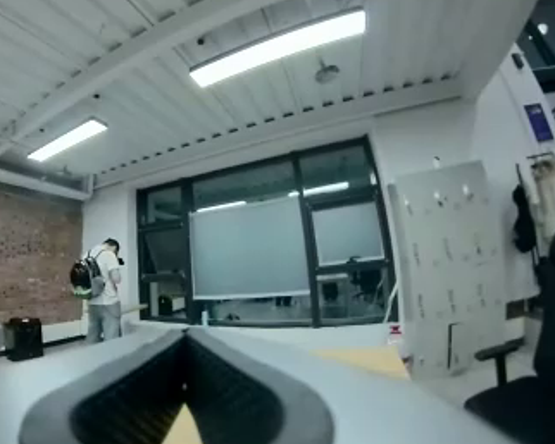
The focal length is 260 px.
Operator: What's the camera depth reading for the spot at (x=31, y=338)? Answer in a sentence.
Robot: The z-distance from the camera to the spot at (x=31, y=338) is 2.27 m.
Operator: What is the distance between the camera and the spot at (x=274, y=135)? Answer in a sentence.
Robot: The distance between the lens and the spot at (x=274, y=135) is 3.14 m.
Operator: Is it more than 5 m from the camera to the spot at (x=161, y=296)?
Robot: No
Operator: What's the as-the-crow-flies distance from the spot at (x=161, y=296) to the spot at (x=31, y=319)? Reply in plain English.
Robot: Straight-line distance, the spot at (x=161, y=296) to the spot at (x=31, y=319): 1.97 m.
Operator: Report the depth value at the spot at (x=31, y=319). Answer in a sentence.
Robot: Looking through the camera, the spot at (x=31, y=319) is about 2.35 m away.
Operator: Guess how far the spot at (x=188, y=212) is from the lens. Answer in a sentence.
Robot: The spot at (x=188, y=212) has a depth from the camera of 3.71 m.
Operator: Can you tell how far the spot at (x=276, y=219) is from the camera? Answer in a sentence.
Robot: Looking through the camera, the spot at (x=276, y=219) is about 3.47 m away.
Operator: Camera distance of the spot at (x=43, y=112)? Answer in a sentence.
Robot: Along the camera's viewing axis, the spot at (x=43, y=112) is 1.59 m out.
